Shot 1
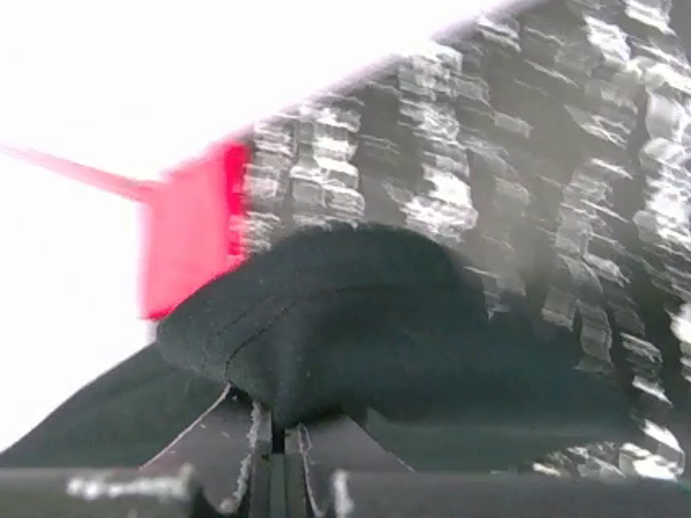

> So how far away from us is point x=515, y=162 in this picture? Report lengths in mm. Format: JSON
{"answer_mm": 611}
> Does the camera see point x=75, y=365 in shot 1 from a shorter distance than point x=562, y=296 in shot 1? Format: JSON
{"answer": false}
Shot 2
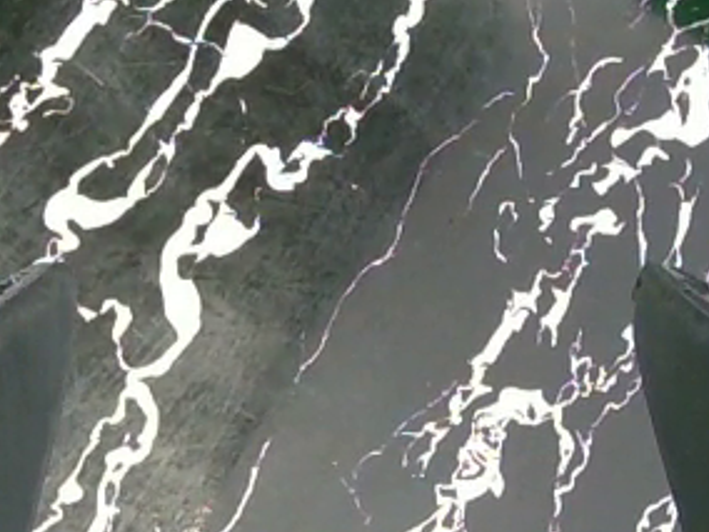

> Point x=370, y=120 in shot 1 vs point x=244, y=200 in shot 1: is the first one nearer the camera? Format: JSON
{"answer": true}
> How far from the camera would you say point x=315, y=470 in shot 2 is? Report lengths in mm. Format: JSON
{"answer_mm": 363}
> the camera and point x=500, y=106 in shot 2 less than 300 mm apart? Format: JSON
{"answer": false}
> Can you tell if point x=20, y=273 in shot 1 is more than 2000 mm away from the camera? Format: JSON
{"answer": false}
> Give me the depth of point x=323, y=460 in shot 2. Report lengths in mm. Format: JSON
{"answer_mm": 363}
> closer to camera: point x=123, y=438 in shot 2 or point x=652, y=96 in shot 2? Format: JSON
{"answer": "point x=123, y=438 in shot 2"}
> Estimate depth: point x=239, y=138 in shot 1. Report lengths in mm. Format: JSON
{"answer_mm": 894}
